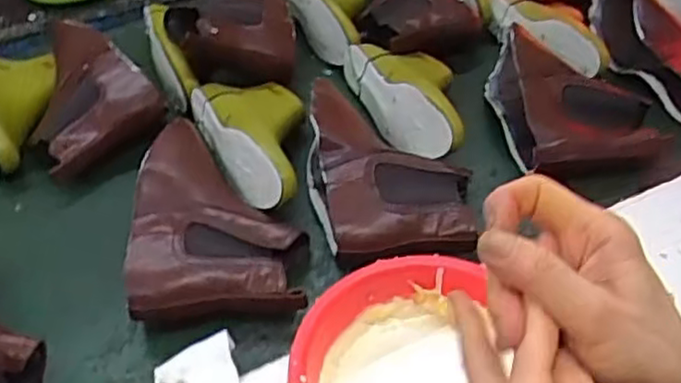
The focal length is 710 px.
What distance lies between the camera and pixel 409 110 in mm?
791

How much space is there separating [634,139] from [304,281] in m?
0.394

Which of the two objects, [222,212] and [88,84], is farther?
[88,84]

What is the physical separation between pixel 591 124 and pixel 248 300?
42.7cm

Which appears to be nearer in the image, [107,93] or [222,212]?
[222,212]

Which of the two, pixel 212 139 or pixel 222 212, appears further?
pixel 212 139

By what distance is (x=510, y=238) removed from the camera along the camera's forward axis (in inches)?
12.89

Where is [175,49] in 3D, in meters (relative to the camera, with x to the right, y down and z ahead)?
(-0.208, -0.180, 0.907)

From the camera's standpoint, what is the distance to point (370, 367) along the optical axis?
54.7 centimetres

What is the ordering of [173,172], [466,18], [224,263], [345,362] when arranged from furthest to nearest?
1. [466,18]
2. [173,172]
3. [224,263]
4. [345,362]

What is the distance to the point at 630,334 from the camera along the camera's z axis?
30.7 centimetres

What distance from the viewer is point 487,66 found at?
0.959 metres

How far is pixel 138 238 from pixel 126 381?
130mm

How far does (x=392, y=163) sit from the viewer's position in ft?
2.398

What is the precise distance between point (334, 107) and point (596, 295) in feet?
1.659

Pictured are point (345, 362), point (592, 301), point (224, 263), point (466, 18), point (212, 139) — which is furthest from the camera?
point (466, 18)

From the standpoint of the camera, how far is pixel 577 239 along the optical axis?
13.19 inches

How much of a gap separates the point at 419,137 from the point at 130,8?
0.601m

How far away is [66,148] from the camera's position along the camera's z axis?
82.6cm

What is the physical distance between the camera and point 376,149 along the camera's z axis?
2.465 ft

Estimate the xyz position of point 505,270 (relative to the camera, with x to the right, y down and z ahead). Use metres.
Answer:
(0.076, 0.037, 0.323)

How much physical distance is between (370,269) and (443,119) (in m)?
0.265

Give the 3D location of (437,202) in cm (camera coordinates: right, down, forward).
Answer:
(9.8, 1.1, 70.7)
